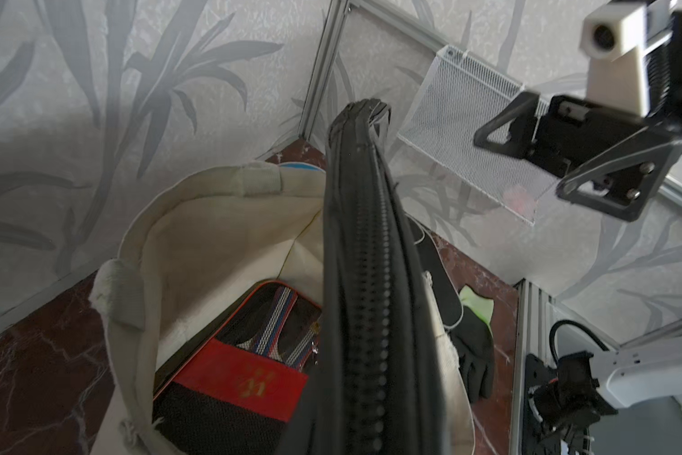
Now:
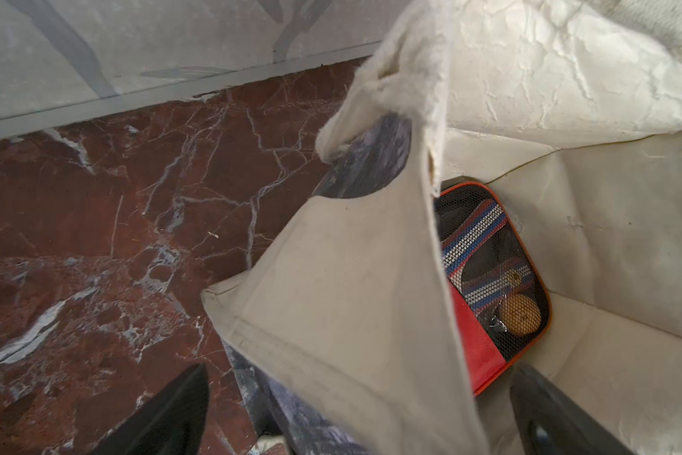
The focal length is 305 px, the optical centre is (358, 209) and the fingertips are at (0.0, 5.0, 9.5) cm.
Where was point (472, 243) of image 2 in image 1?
[276, 323]
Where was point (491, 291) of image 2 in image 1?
[304, 345]
